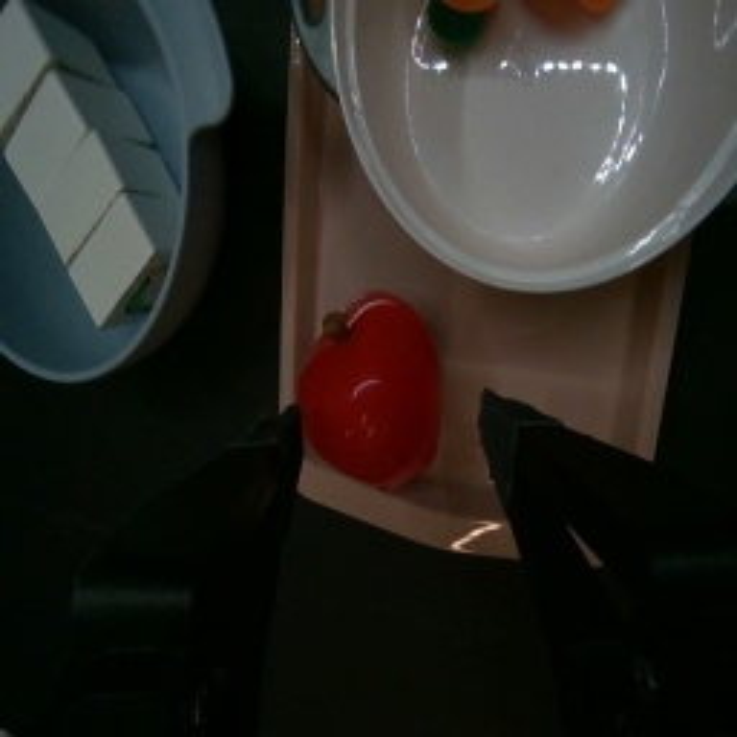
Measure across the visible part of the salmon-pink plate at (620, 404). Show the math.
Real size: about 15.8 cm
Edge pixels: (283, 277), (671, 345)
Apparent size = sqrt((671 - 283)^2 + (345 - 277)^2) = 394 px
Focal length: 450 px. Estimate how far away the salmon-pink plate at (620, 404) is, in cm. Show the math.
Depth = focal length * real size / apparent size = 450 * 15.8 / 394 = 18.0 cm
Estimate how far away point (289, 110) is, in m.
0.190
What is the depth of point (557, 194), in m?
0.172
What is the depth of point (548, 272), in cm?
13.8
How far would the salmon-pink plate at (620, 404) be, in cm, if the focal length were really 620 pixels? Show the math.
Depth = focal length * real size / apparent size = 620 * 15.8 / 394 = 24.9 cm
